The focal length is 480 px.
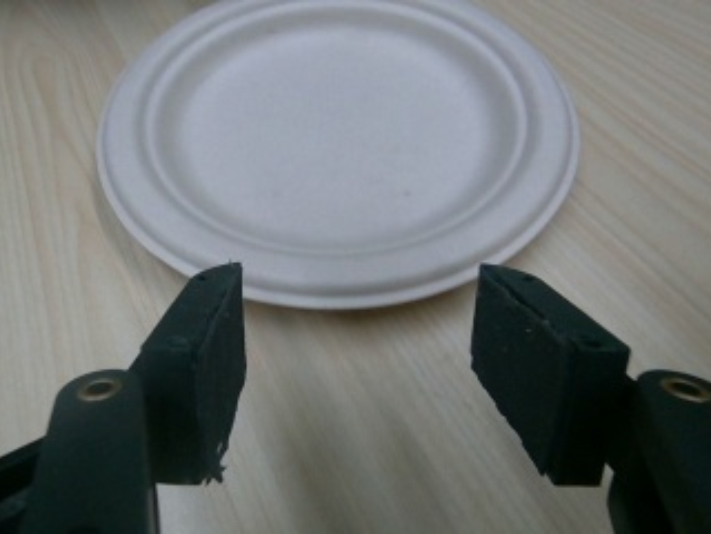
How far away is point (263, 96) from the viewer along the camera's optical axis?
20.2 cm

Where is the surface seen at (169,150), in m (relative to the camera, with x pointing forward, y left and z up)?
(0.181, 0.072, 0.045)

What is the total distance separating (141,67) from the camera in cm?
19.7

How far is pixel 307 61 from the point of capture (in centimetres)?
21.6

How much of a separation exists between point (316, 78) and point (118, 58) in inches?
3.73

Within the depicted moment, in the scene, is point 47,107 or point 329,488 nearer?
point 329,488

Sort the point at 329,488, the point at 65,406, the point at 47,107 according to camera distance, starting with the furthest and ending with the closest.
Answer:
1. the point at 47,107
2. the point at 329,488
3. the point at 65,406

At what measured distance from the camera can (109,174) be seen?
164mm

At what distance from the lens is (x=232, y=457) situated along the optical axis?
0.12 metres

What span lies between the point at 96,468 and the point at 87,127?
18.1 centimetres

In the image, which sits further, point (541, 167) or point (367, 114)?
point (367, 114)

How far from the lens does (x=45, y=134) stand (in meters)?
0.19

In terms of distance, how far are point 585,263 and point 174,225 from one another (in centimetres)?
13.4

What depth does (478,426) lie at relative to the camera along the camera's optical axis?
132 millimetres

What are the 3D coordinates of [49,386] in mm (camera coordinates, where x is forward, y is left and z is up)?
(132, 88, -34)

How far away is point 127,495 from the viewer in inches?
1.90

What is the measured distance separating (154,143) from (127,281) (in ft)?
0.19
